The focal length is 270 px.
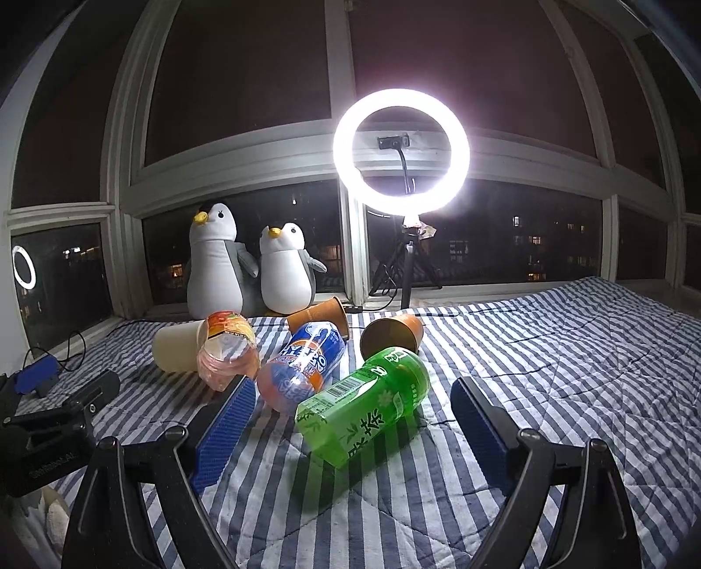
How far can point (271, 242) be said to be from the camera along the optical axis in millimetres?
553

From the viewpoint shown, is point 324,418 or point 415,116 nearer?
point 324,418

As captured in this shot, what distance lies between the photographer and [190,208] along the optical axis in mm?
634

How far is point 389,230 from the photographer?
0.624 metres

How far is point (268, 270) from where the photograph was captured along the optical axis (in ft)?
1.867

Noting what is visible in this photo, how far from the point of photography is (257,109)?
0.524 meters

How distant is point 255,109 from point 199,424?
2.376 ft

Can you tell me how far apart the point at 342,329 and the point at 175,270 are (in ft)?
2.008

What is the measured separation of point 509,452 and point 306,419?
15.8 cm

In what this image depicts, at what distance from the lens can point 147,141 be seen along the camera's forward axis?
53.6 centimetres

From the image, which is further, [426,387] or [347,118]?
[347,118]

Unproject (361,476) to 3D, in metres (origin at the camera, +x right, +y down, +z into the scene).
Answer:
(0.008, 0.133, 0.178)

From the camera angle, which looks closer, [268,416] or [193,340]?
[268,416]

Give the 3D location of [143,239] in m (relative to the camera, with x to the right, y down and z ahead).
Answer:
(-0.662, -0.203, 0.652)

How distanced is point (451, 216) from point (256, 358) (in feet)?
1.874

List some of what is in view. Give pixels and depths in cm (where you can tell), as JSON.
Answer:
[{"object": "blue-labelled bottle", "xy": [302, 365], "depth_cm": 25.1}, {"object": "striped bedspread", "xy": [547, 349], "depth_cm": 31.7}, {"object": "green bottle", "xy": [363, 407], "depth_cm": 19.5}, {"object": "lit ring light", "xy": [401, 150]}]

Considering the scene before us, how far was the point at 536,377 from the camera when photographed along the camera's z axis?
264mm

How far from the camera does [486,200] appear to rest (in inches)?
24.20
